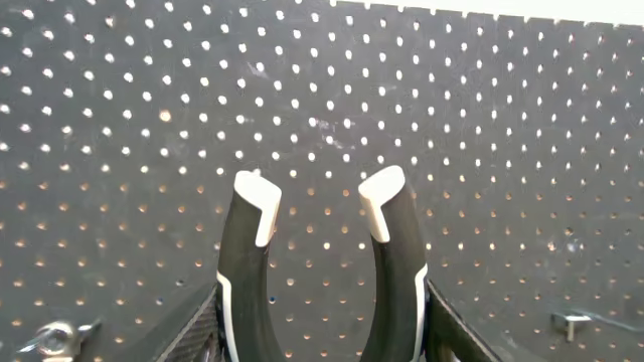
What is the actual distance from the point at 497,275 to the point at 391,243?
216 mm

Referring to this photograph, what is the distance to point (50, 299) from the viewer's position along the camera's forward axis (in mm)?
218

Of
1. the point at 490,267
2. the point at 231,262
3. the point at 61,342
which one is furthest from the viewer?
the point at 490,267

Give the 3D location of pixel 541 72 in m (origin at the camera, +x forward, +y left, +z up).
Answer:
(0.258, -0.181, 0.087)

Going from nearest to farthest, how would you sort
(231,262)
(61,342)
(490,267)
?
(231,262)
(61,342)
(490,267)

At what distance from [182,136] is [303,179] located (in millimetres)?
90

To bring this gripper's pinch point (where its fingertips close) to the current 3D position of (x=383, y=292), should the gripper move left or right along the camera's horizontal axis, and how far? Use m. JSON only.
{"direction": "right", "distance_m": 0.018}

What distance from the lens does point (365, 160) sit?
24.2 cm

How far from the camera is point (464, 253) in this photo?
0.250 meters

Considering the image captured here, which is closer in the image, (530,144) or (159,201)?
(159,201)

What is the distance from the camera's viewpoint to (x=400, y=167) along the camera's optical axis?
245 millimetres

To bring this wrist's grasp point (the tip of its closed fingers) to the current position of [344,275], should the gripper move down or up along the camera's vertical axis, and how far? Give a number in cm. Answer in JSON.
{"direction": "down", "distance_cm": 3.3}

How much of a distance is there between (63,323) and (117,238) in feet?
0.215

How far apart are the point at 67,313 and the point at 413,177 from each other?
0.853 ft

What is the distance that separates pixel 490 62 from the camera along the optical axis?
9.93 inches

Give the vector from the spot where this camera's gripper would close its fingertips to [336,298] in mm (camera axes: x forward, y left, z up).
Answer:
(141, -16, -49)

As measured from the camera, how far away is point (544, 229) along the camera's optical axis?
257 mm

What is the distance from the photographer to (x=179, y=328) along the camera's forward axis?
7.3 cm

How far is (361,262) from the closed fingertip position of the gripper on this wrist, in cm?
15.0

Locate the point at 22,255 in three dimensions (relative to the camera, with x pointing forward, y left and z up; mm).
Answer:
(216, 195, -50)

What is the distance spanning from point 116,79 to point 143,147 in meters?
0.048

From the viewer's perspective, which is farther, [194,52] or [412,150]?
[412,150]

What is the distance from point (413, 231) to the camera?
0.277 feet

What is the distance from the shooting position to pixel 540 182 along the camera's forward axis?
25.8 cm

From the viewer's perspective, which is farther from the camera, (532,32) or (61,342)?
(532,32)

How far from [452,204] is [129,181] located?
0.772 feet

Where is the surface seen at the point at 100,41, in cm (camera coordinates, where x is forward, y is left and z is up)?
(21.7, 14.4, 9.4)
